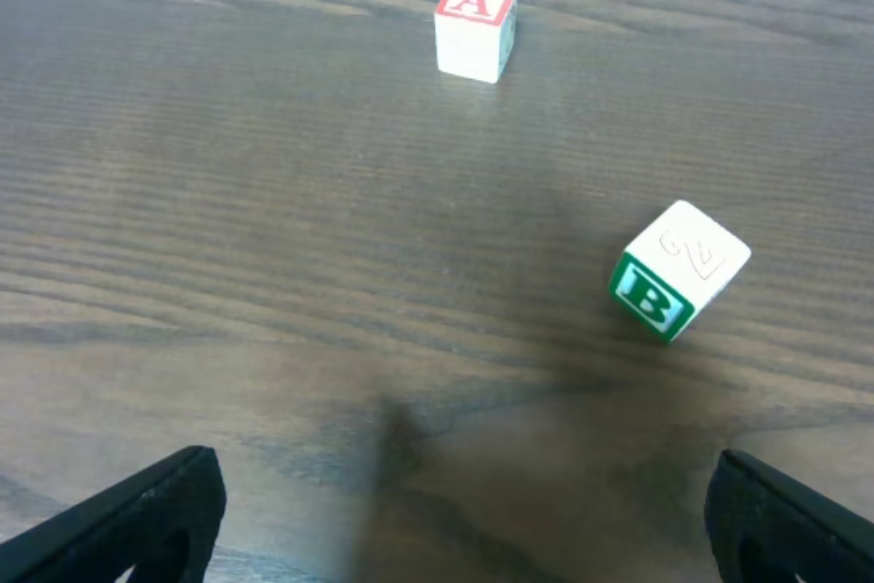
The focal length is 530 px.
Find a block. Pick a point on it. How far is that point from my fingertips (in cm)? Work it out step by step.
Where the fingertips would meet: at (455, 477), depth ~ 9.5 cm
Block: at (688, 256), depth ~ 17.2 cm
Ahead = object depth - fingertip depth = 17.2 - 9.5 = 7.7 cm
Right of the fingertips ~ 7.5 cm
Down from the fingertips ~ -4.4 cm
Total distance = sqrt(ahead**2 + right**2 + down**2) = sqrt(7.7**2 + 7.5**2 + (-4.4)**2) = 11.6 cm
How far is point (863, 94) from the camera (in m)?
0.243
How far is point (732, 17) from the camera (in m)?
0.268
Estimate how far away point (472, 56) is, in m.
0.239
